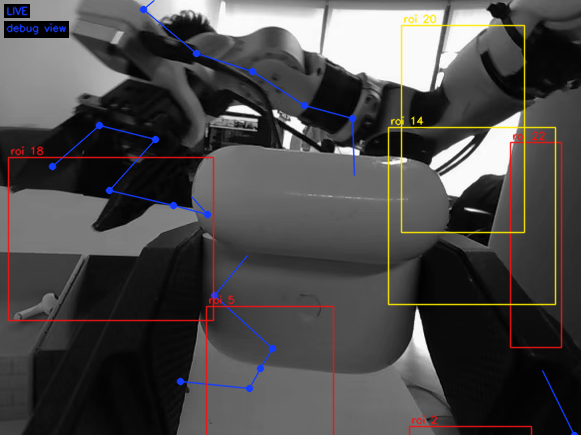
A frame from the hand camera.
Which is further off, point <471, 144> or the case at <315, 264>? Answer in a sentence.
From the camera's viewpoint, the farther of point <471, 144> and the case at <315, 264> is point <471, 144>.

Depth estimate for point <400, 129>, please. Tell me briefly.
Looking through the camera, point <400, 129> is about 357 mm away.

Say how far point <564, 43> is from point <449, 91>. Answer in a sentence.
A string stretched from point <564, 43> to point <449, 91> would measure 87 mm.

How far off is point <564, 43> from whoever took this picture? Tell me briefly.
The photo places point <564, 43> at a depth of 263 mm.

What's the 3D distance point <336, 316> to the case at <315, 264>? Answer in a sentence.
The 3D distance between point <336, 316> and the case at <315, 264> comes to 12 mm.

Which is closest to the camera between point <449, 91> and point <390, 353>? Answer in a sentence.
In the depth comparison of point <449, 91> and point <390, 353>, the closer one is point <390, 353>.

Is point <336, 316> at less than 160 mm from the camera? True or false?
True.

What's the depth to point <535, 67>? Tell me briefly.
In camera coordinates, point <535, 67> has a depth of 279 mm.

